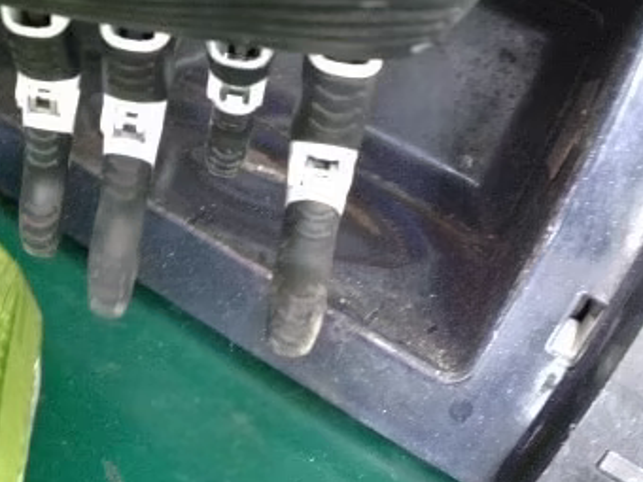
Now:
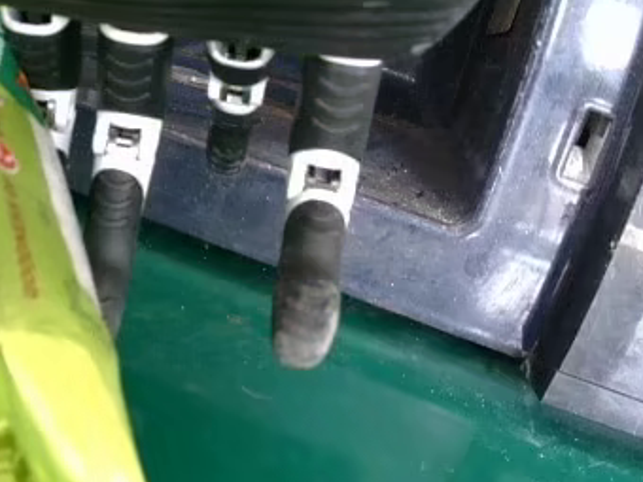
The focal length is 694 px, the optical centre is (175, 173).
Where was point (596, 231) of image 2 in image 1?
[568, 405]
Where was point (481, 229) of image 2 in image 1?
[469, 381]
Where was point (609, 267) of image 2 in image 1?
[565, 445]
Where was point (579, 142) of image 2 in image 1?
[577, 317]
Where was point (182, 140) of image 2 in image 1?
[225, 252]
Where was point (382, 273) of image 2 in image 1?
[377, 400]
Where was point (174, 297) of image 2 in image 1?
[193, 389]
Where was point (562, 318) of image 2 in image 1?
[522, 474]
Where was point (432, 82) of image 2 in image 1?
[494, 192]
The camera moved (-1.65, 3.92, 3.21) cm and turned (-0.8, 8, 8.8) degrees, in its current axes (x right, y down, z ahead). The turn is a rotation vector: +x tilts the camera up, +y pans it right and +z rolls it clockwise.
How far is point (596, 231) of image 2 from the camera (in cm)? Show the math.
In image 1: (568, 405)
Lens distortion: too large to triangulate
Estimated depth ~ 19.0 cm
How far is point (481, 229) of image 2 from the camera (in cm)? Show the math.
In image 1: (469, 381)
Lens distortion: too large to triangulate
Estimated depth ~ 21.3 cm
